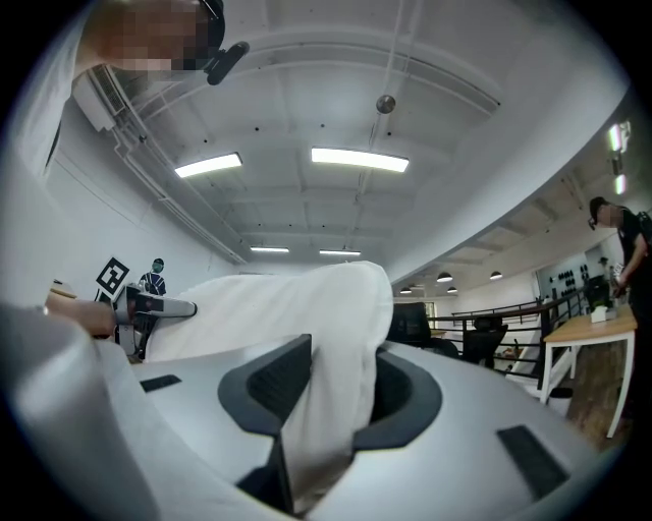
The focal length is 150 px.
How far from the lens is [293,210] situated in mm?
3986

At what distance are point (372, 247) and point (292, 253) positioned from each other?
2928 millimetres

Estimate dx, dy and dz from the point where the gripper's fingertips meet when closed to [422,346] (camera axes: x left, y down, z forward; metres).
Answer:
(-0.346, 0.257, 0.361)

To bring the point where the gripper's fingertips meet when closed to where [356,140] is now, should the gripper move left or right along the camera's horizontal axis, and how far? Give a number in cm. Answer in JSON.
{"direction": "right", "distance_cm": 44.9}

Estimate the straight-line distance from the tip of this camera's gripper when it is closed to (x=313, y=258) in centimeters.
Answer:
547.5

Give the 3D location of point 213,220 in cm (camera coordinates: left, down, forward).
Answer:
(354.4, -126.4, 401.2)

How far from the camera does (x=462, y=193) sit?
6.108 ft

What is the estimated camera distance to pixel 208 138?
1.874 m

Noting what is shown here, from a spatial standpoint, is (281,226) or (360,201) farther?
(281,226)

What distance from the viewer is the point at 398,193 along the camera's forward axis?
3.172 metres

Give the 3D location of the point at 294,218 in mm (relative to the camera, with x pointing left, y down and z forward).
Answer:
(980, -1251, 4321)

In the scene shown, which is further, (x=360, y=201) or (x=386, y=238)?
(x=386, y=238)

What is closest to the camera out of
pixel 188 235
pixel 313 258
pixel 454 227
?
pixel 454 227

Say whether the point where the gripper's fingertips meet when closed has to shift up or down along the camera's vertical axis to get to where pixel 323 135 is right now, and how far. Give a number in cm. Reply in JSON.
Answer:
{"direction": "up", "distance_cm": 206.1}

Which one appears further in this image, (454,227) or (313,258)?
(313,258)

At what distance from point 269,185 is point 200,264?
3.142 meters

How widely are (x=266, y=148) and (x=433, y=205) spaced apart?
10.851ft

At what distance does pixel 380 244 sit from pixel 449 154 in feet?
11.706

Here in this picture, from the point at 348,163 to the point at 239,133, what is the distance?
1982mm

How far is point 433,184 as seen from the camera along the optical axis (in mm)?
2537

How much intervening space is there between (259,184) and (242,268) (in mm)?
3598

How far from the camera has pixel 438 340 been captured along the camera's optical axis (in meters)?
0.437

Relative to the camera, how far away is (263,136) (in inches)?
80.02

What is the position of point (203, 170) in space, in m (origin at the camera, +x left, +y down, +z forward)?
(1.806, -1.311, 1.661)

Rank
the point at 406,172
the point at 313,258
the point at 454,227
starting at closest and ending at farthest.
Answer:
the point at 454,227, the point at 406,172, the point at 313,258

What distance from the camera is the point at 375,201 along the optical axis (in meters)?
3.440

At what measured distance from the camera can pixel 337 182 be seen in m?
3.060
